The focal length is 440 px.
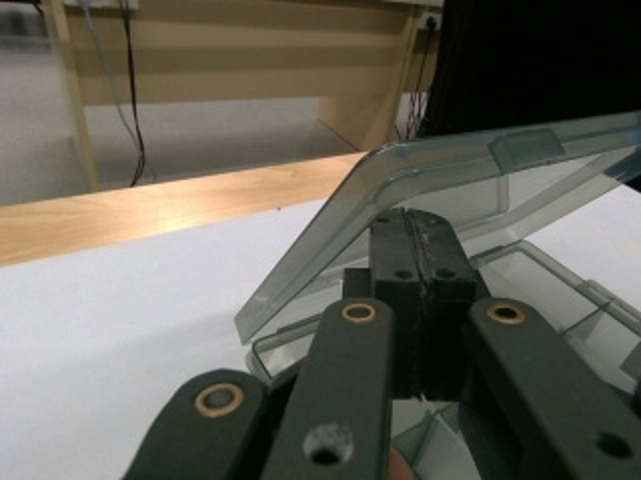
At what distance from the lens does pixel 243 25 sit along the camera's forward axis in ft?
4.670

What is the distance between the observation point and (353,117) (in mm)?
2075

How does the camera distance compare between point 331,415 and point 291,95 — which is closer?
point 331,415

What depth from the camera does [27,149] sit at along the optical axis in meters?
1.802

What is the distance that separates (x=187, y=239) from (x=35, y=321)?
0.099 metres

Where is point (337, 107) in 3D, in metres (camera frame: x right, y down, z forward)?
(0.089, -0.667, 2.178)

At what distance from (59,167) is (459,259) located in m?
1.938

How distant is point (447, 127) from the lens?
1488mm

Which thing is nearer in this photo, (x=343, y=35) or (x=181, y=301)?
(x=181, y=301)

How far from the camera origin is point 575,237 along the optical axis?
37.4 centimetres

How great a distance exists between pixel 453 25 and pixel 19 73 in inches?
90.81

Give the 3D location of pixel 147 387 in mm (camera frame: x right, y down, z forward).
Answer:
(-82, 70, 215)

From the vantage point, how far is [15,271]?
0.876 feet

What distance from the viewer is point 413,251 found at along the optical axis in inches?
3.67

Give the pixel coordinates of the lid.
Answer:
(497, 181)

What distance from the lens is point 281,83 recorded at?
5.226ft

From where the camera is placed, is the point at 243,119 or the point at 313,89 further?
the point at 243,119

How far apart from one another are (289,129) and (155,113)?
661 millimetres
